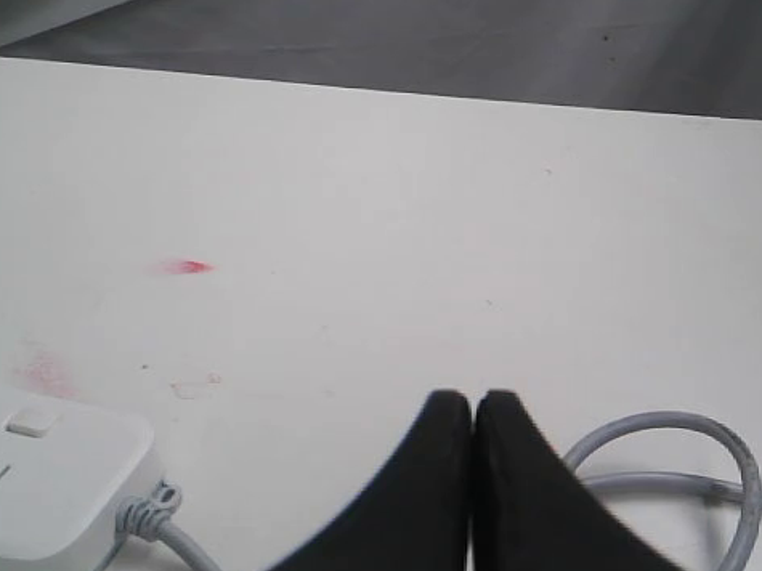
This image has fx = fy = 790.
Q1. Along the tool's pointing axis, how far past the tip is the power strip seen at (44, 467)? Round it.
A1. 15 cm.

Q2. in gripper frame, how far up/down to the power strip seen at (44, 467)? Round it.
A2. Down 10 cm.

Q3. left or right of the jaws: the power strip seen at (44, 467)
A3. Left.

